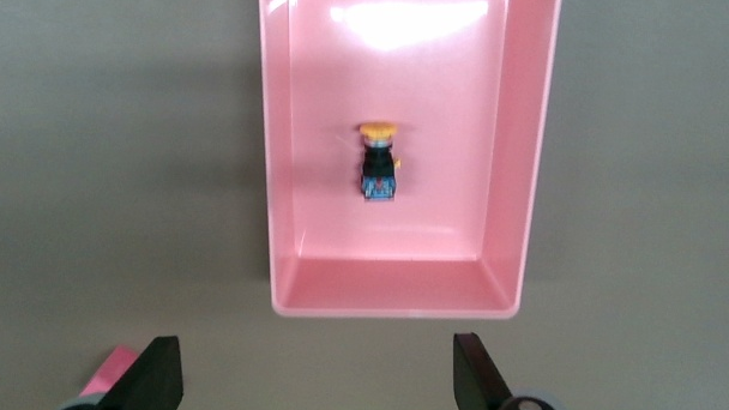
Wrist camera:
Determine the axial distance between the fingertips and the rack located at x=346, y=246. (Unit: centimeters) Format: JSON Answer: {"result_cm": null}
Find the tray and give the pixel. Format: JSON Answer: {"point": [393, 300]}
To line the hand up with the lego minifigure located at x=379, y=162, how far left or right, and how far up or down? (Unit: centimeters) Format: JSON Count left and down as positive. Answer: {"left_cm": -4.6, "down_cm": -3.4}
